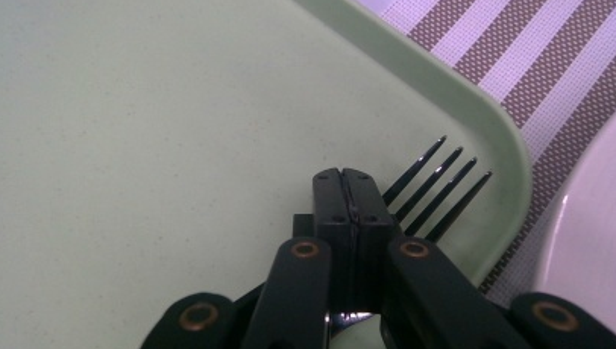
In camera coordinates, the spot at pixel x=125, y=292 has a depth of 111 mm.
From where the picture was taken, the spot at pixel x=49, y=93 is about 132 mm away.
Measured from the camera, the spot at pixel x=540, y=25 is 136 mm away.
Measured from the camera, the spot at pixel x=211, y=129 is 126 mm away.
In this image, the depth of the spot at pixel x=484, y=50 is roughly 133 mm.
